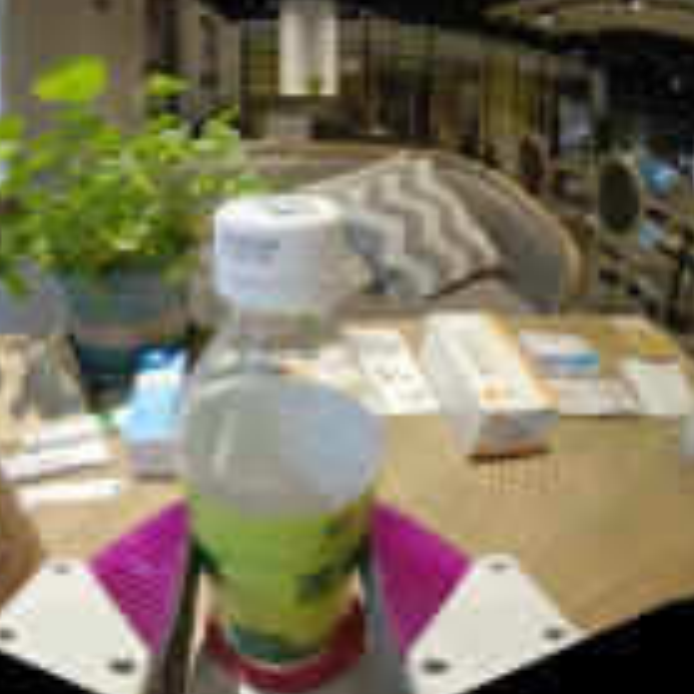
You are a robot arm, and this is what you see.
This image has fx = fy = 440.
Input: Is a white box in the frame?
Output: yes
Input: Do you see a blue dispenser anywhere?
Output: no
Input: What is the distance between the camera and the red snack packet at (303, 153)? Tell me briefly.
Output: I can't see the red snack packet here.
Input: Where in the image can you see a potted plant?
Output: (112, 202)
